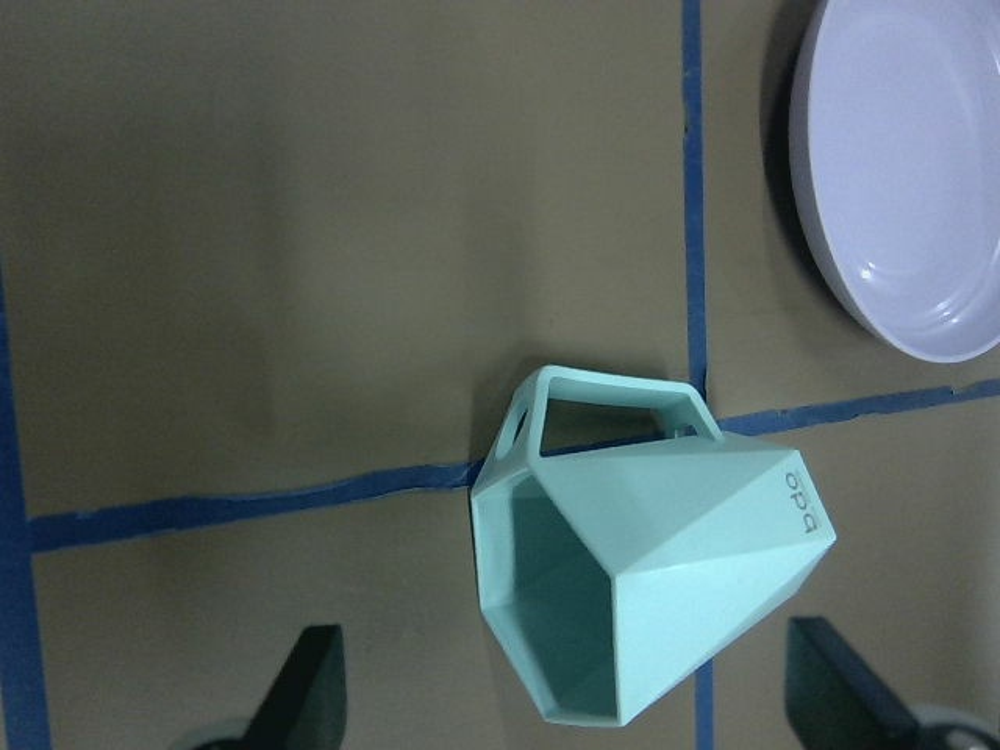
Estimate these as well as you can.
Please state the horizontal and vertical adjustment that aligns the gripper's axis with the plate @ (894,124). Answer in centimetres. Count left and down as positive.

[-16.9, -15.5]

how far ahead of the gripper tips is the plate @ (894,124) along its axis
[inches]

7.9

